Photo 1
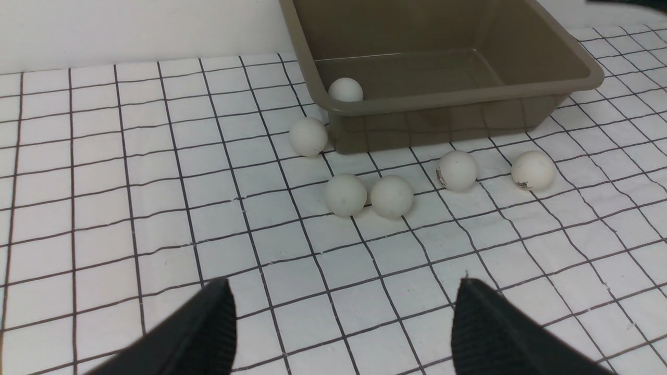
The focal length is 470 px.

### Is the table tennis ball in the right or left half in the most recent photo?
Right

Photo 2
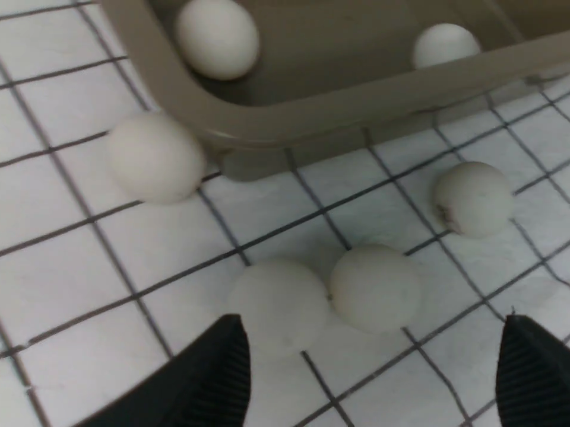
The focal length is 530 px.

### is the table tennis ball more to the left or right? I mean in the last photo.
Right

